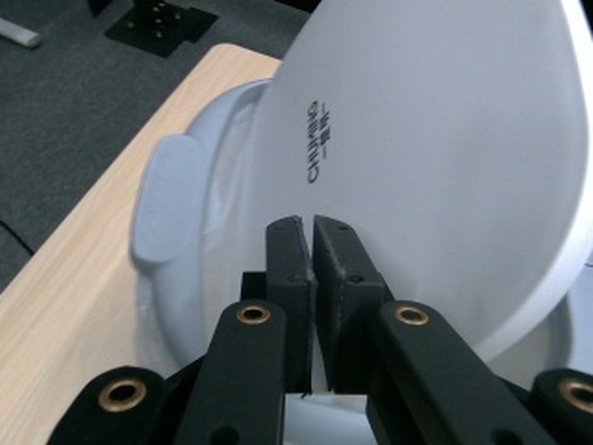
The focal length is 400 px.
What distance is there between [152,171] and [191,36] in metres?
1.67

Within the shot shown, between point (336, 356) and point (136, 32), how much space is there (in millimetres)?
1849

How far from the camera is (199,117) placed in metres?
0.20

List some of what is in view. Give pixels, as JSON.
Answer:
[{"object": "lid", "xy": [441, 147]}]

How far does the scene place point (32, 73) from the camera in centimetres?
143.4

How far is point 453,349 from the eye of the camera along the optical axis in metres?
0.06

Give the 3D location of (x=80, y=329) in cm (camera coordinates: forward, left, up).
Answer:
(38.0, 21.2, -10.5)

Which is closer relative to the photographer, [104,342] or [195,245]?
[195,245]

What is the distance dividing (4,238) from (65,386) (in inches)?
38.88

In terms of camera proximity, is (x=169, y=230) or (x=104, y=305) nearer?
(x=169, y=230)

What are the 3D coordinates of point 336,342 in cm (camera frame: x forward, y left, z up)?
(8.0, -0.8, -2.4)

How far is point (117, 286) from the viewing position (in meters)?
0.41

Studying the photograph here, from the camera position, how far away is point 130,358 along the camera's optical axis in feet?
1.22

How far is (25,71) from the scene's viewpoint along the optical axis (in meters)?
1.44

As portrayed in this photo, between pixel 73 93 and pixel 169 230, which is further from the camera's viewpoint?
pixel 73 93

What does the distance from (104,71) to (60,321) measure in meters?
1.37

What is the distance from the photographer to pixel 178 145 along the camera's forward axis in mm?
188

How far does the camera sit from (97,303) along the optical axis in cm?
39.4
